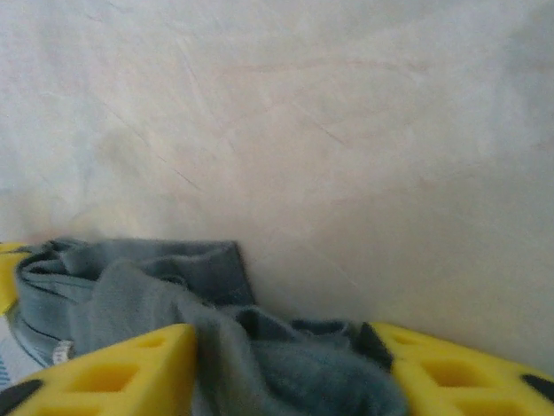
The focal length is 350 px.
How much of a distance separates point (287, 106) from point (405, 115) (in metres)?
0.03

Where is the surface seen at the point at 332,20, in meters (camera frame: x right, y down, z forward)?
(0.012, -0.040, 0.073)

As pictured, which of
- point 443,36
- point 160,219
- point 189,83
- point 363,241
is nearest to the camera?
point 443,36

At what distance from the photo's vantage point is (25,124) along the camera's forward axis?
0.662ft

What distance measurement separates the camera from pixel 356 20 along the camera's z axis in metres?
0.07

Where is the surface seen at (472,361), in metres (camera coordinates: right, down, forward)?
(0.039, 0.031, 0.069)

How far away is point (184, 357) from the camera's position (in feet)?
0.28

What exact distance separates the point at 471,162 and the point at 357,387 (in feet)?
0.16

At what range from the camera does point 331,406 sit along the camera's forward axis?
7.1 centimetres

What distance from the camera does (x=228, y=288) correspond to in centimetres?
11.2

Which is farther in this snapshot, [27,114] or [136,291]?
[27,114]

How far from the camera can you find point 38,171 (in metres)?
0.21

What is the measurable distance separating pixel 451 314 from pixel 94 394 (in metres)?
0.07

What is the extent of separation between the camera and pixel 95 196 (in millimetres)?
171

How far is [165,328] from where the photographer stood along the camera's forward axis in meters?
0.09

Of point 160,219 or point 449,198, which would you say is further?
point 160,219

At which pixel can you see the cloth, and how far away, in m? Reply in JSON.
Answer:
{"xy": [170, 297], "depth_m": 0.102}

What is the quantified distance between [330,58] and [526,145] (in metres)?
0.04
